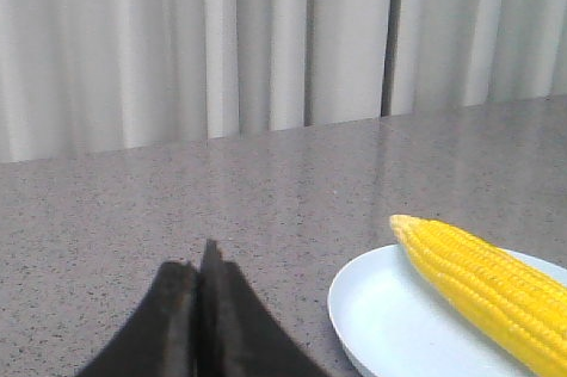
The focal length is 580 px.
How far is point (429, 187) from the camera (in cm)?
58.4
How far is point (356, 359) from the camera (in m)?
0.335
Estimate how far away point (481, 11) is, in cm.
79.6
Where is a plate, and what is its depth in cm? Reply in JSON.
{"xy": [400, 333], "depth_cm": 37.6}
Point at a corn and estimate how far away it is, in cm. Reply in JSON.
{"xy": [512, 301], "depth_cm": 34.1}
